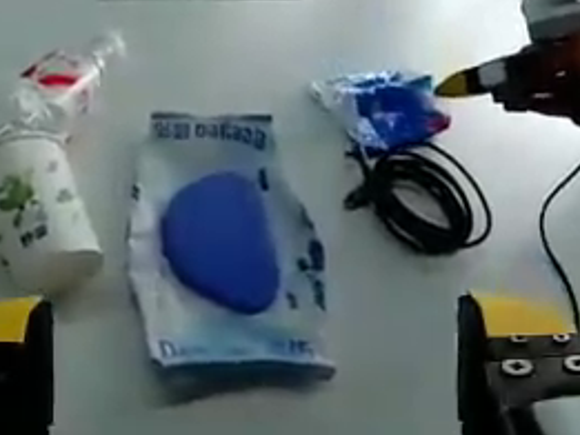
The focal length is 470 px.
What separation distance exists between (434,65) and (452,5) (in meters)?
0.301

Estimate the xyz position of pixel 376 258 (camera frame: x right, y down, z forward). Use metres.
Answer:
(0.064, 0.032, 0.348)

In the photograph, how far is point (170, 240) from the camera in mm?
293

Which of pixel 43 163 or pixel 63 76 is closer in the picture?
pixel 43 163

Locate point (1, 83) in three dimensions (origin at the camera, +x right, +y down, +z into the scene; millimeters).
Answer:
(-248, -103, 336)

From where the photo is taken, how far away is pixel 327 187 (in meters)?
0.381

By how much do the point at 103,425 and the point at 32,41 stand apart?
0.358 m

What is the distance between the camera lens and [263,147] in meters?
0.370

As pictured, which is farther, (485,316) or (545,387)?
(485,316)

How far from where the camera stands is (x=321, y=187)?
0.379m

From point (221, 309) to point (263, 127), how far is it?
0.160m

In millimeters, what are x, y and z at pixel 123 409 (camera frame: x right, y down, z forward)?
(-84, 108, 227)

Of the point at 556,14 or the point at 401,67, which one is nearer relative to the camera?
the point at 556,14

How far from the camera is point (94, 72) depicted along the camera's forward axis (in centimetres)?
31.5

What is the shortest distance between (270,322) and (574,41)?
1.104 feet

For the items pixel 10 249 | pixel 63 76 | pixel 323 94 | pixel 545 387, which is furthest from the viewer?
pixel 323 94

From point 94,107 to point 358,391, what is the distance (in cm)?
27.5

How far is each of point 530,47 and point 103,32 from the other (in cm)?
41.9

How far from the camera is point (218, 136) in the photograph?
35.6cm

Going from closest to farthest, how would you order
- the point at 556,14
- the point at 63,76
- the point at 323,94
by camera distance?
the point at 63,76, the point at 556,14, the point at 323,94

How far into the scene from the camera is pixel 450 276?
0.356m

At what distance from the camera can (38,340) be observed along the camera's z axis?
94mm

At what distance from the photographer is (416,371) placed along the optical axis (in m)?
0.295
